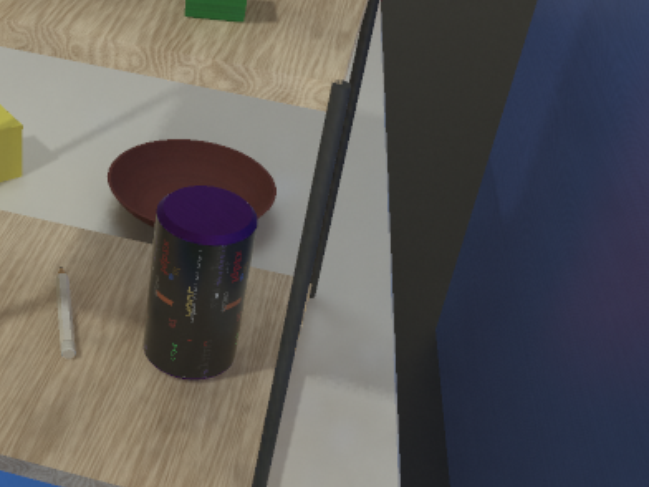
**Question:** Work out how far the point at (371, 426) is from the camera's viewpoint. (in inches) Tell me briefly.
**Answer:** The point at (371, 426) sits 29.1 inches from the camera.

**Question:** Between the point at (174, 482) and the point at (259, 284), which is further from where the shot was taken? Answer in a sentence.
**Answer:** Comparing the point at (259, 284) with the point at (174, 482), the object at greater depth is the point at (259, 284).

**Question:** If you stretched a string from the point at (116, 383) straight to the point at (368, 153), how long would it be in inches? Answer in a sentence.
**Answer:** distance from the point at (116, 383) to the point at (368, 153) is roughly 17.4 inches

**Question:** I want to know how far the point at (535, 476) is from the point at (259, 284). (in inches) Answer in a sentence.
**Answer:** From the point at (535, 476) to the point at (259, 284) it is 19.7 inches.

